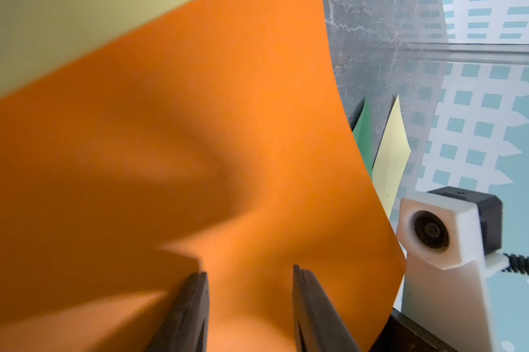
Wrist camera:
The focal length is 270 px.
In the wrist-mounted camera's frame, is an up or a down shift needed to point at the gripped orange sheet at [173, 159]?
up
Is the gripped orange sheet left or right of the gripper, and by how much, in inches?
0.8 inches to the left
